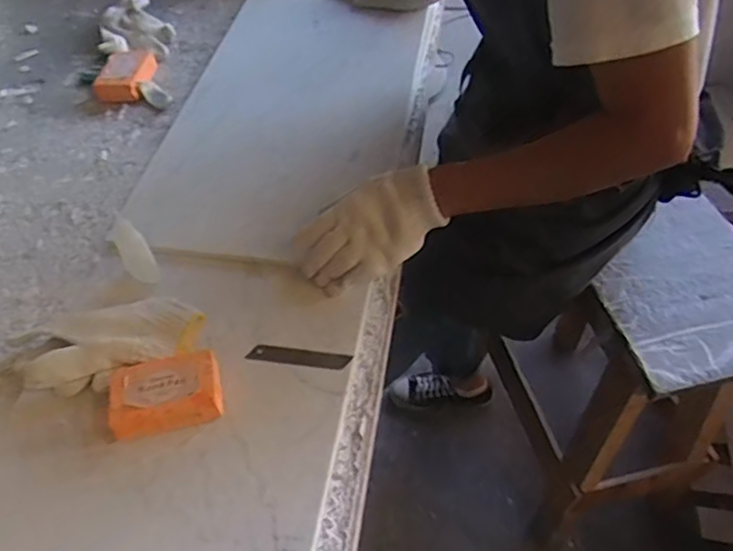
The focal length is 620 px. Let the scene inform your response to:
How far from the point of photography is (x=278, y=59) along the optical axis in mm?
926

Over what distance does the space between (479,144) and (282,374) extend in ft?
1.259

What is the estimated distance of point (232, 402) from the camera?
56.8cm

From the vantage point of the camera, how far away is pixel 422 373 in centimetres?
144.1

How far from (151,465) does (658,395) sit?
585mm

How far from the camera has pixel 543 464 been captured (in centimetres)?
112.1

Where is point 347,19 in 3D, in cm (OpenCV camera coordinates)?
(-2.9, -39.5, 96.2)

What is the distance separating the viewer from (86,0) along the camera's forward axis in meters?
1.062

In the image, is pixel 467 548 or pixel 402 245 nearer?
pixel 402 245

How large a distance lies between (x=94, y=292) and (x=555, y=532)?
102.5cm

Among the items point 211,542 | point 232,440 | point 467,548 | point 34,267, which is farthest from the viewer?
point 467,548

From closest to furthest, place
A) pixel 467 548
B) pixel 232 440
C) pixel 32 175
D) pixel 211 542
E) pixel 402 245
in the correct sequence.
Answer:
pixel 211 542 → pixel 232 440 → pixel 402 245 → pixel 32 175 → pixel 467 548

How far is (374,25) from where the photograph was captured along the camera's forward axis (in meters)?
0.947

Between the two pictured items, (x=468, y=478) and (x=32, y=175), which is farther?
(x=468, y=478)

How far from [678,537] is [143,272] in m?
1.094

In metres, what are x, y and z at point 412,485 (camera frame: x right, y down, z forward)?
(0.098, 0.444, 1.317)

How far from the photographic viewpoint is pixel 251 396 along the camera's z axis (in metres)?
0.571

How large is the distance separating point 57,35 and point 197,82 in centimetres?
29.8

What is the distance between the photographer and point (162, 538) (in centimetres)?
49.4

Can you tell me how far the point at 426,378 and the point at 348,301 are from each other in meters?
0.831

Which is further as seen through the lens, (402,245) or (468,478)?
(468,478)

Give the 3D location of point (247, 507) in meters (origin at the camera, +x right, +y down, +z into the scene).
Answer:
(-0.097, 0.189, 0.506)

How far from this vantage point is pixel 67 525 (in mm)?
498
